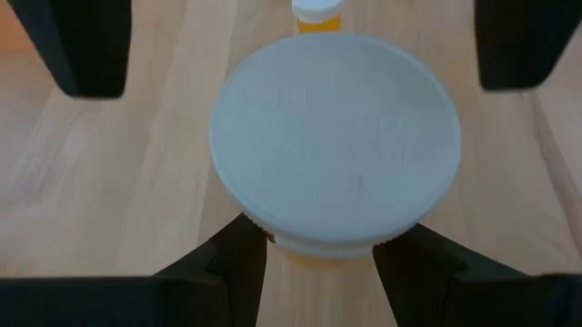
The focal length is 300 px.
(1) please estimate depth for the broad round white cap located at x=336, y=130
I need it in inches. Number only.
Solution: 2
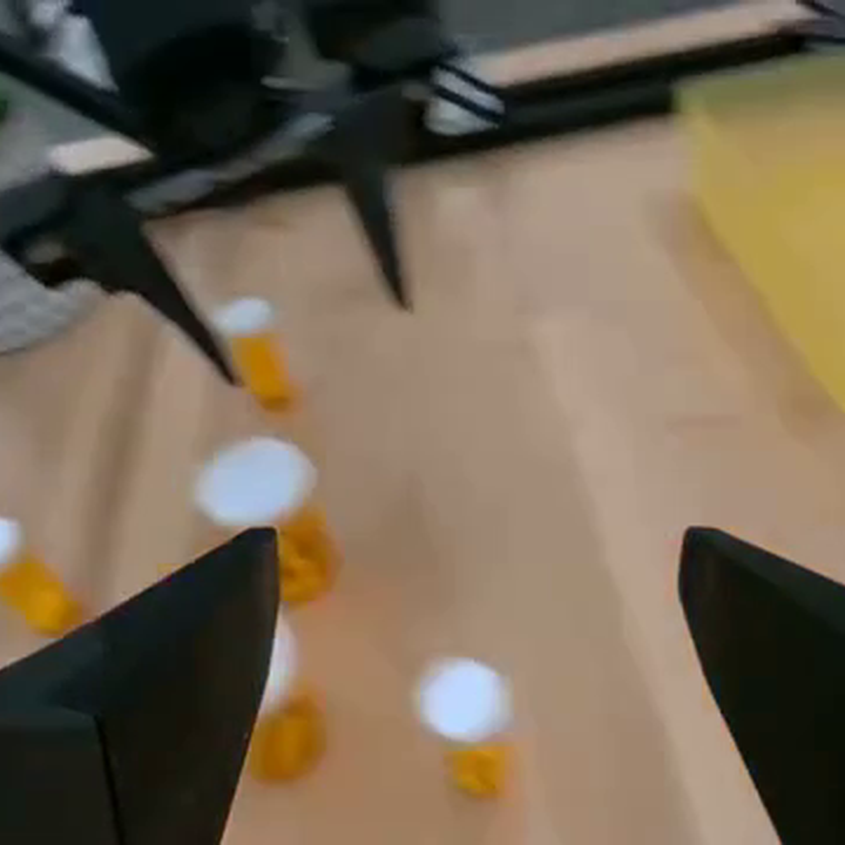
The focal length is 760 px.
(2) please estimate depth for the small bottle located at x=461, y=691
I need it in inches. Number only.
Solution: 9
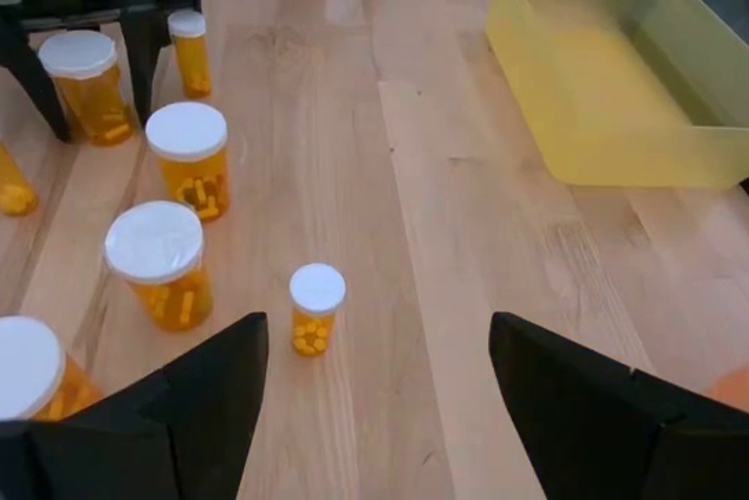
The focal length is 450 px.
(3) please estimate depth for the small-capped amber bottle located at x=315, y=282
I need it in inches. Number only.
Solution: 8
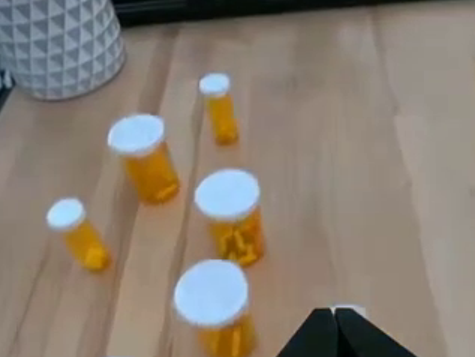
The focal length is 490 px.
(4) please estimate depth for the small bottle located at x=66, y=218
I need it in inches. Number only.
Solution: 13
